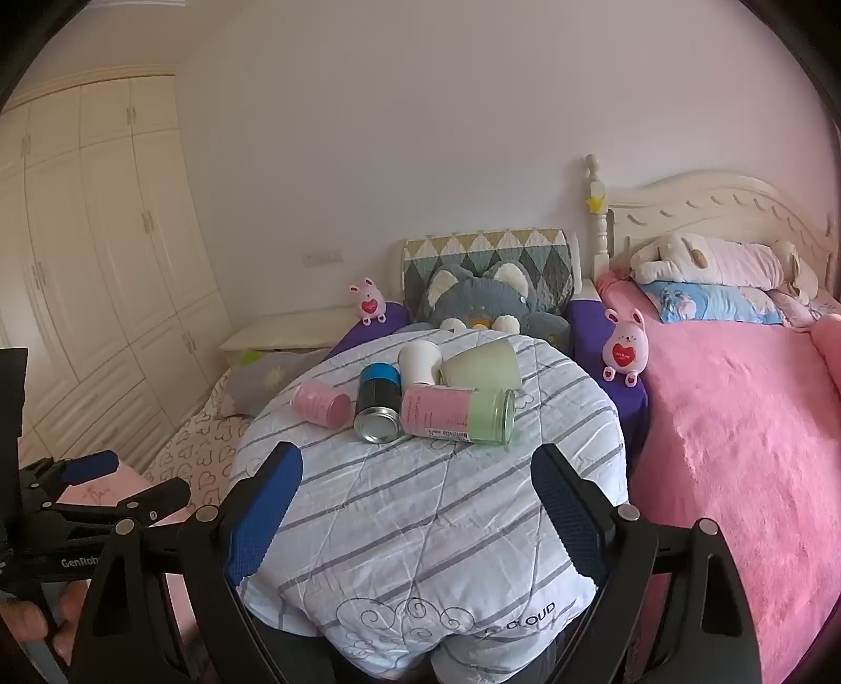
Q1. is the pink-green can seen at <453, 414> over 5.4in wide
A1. No.

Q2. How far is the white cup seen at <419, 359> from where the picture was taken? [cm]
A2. 47.5cm.

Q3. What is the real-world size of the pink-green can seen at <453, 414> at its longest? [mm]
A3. 134mm.

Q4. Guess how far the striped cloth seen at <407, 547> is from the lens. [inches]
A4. 10.9in.

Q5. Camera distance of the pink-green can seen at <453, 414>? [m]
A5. 0.367m.

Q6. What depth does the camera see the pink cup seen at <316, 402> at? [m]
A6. 0.442m.

